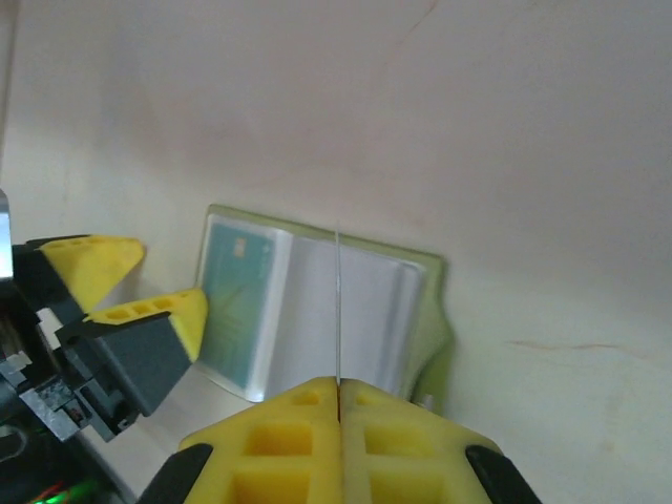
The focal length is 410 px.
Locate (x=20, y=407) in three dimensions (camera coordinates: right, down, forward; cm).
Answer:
(-16.2, 8.1, 21.1)

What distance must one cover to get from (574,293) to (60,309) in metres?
0.304

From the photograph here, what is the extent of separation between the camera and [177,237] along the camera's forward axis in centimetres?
29.1

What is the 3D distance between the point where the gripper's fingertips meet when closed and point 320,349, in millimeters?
121

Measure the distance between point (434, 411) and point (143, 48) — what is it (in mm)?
337

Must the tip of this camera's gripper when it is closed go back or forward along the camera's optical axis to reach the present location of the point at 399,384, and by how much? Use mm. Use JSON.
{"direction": "forward", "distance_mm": 93}

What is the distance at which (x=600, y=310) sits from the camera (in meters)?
0.143

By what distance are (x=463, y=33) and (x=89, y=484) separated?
0.423 m

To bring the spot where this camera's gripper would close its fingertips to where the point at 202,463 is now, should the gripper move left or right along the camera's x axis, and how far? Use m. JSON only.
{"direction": "left", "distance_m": 0.020}

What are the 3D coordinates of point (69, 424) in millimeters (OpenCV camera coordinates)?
(-136, 89, 210)

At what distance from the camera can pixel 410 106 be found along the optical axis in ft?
0.618

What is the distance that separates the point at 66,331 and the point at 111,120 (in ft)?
0.740

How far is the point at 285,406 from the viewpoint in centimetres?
7.7

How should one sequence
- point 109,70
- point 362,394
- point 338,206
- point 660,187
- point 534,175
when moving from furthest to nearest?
point 109,70 → point 338,206 → point 534,175 → point 660,187 → point 362,394

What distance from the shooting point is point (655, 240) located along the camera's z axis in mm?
135

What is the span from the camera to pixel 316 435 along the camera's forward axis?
0.225 ft

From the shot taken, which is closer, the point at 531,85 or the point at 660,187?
the point at 660,187

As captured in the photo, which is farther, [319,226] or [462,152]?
[319,226]

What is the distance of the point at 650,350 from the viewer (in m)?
0.135

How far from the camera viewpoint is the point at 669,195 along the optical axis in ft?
0.437

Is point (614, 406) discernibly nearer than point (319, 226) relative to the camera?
Yes

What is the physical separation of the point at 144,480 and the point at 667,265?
0.352 m

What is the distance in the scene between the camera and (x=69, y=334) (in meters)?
0.196

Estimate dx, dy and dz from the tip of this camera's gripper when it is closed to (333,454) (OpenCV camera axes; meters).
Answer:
(-0.001, -0.003, -0.032)

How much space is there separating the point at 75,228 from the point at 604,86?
0.420 m

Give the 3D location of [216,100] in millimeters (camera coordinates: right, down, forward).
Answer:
(-77, -100, 270)

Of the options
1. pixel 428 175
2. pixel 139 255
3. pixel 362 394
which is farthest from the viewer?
pixel 139 255
